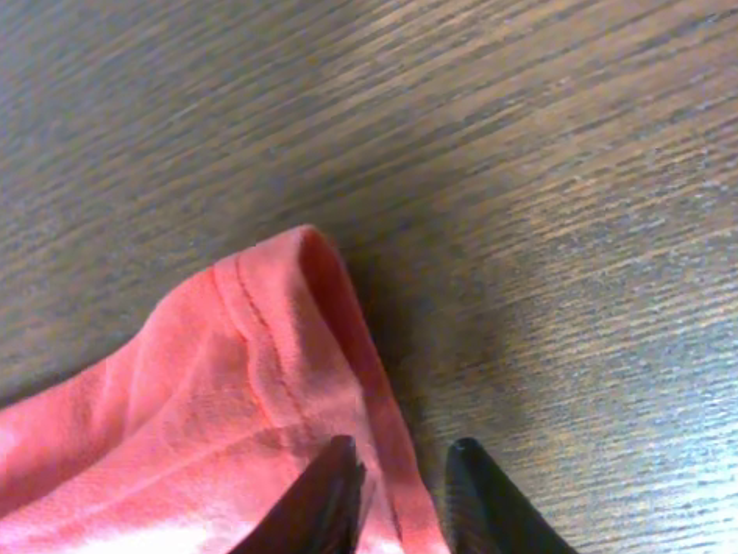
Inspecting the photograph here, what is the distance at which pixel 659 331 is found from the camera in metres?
0.092

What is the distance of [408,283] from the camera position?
4.27 inches

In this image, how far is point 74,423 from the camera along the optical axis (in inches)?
5.34

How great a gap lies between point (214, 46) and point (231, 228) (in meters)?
0.043

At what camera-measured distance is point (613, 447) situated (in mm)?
97

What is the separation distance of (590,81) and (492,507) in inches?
3.05

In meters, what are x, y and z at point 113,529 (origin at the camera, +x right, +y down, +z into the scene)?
(-0.064, 0.063, 0.130)

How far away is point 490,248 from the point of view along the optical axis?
0.102 meters

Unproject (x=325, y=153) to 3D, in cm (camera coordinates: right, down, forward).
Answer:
(-0.9, -2.7, 11.2)

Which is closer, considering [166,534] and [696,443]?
[696,443]

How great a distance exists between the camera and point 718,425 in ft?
0.296

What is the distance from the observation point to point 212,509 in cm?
12.0

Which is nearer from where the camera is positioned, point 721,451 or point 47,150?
point 721,451

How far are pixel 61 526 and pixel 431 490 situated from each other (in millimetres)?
98

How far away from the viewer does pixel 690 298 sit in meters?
0.090

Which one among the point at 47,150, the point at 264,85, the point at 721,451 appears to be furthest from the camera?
the point at 47,150

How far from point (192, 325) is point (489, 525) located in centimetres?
8.2

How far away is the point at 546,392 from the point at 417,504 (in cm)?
3.6

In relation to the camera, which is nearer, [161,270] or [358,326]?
[358,326]

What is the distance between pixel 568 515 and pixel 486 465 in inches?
1.51

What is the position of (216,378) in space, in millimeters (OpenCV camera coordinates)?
(-34, 23, 115)

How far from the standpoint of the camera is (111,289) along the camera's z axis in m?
0.136

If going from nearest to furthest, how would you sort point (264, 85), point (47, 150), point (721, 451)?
point (721, 451) < point (264, 85) < point (47, 150)
